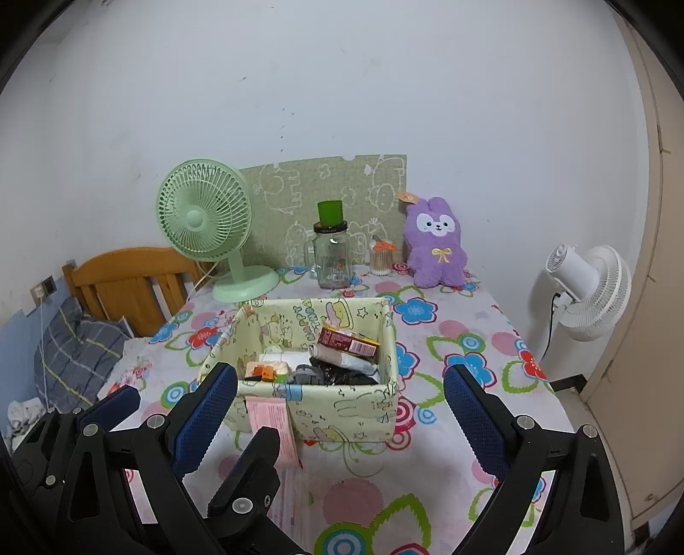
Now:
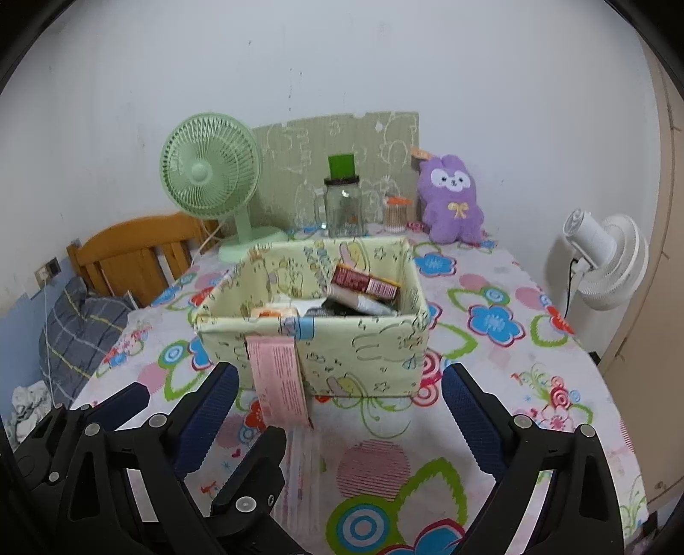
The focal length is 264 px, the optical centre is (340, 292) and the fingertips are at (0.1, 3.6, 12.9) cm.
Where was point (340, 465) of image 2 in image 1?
[325, 499]
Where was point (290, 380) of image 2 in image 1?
[282, 431]
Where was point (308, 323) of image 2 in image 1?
[297, 390]
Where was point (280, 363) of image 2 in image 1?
[274, 419]
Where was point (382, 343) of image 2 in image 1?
[358, 405]
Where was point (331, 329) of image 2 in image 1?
[316, 395]
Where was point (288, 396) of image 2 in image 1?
[281, 444]
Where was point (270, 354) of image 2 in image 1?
[266, 411]
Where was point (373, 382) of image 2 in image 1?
[352, 432]
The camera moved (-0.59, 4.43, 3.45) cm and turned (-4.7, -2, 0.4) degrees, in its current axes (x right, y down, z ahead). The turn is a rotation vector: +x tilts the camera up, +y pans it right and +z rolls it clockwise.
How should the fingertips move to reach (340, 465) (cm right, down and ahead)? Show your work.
Match in image 1: (325, 499)
Lens distortion: too large to triangulate
Depth by eye ≈ 18.0 cm
Right of the camera ≈ 0.0 cm
Down from the camera ≈ 14.1 cm
From the fingertips = (right, down, depth) − fingertips = (0.0, 14.1, 18.0) − (0.1, 3.6, 12.9) = (-0.1, 10.5, 5.1) cm
Between the fingers? no
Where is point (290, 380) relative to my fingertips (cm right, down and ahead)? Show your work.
Match in image 1: (282, 431)
Lens distortion: too large to triangulate
Depth by eye ≈ 19.8 cm
Right of the camera ≈ -4.0 cm
Down from the camera ≈ 6.9 cm
From the fingertips = (right, down, depth) − fingertips = (-4.0, 6.9, 19.8) − (0.1, 3.6, 12.9) = (-4.1, 3.3, 6.9) cm
Between the fingers? no
